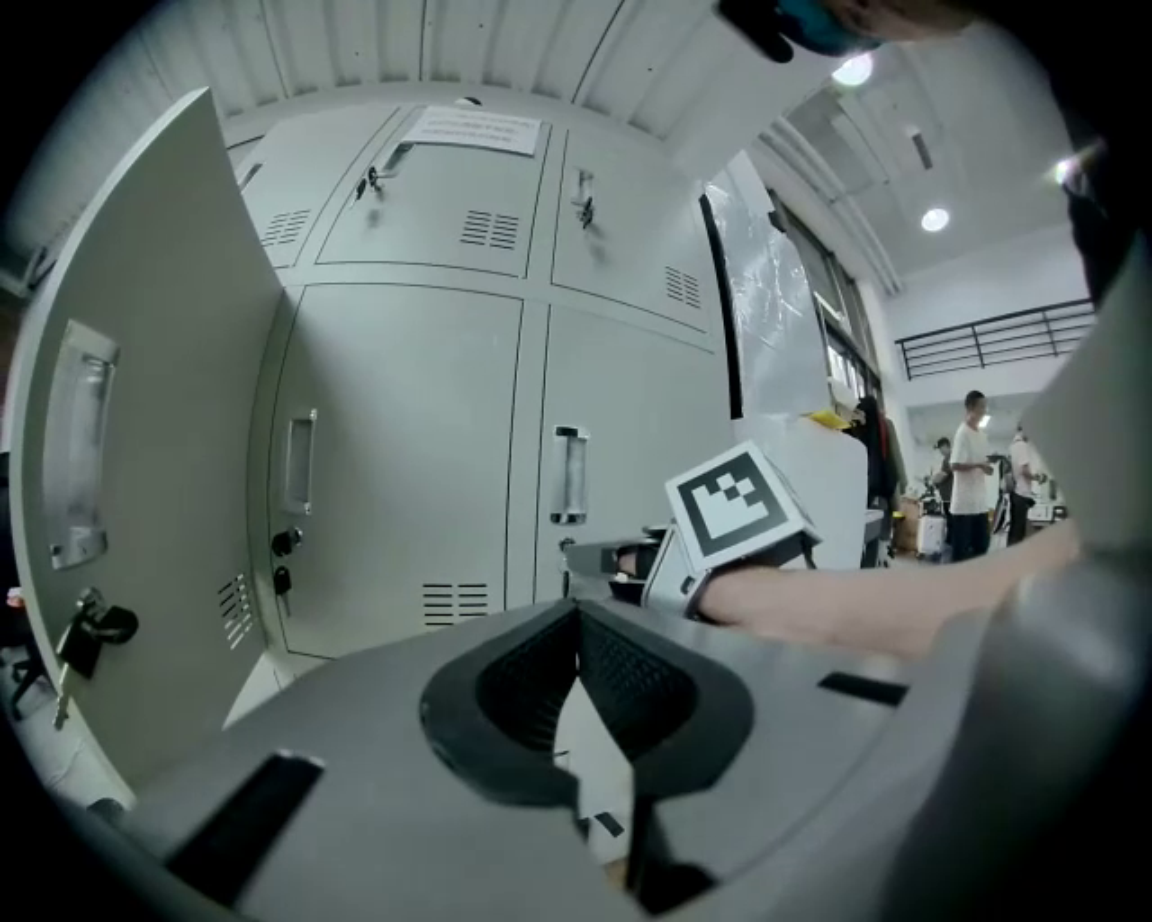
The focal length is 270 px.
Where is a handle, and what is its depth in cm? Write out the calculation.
Location: (569, 440)
Endpoints: (568, 523), (570, 428)
Apparent size = √((570 − 568)² + (523 − 428)²) = 95 px
True size ≈ 10.6 cm
Depth = focal length × true size / apparent size = 270 × 10.6 / 95 = 30.1 cm
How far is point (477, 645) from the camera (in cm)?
6.9
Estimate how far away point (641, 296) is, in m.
0.34
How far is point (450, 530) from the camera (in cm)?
25.6
